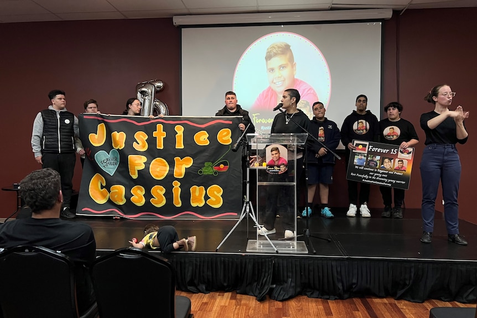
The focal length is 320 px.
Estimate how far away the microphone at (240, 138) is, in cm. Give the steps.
Edges: (250, 124), (232, 150)
Physical span across the view ≈ 25.5 cm
Span in the image = √((250 − 232)² + (150 − 124)²) = 32 px
Distance from the camera = focal length × physical span / span in the image = 320 × 25.5 / 32 = 255.0 cm
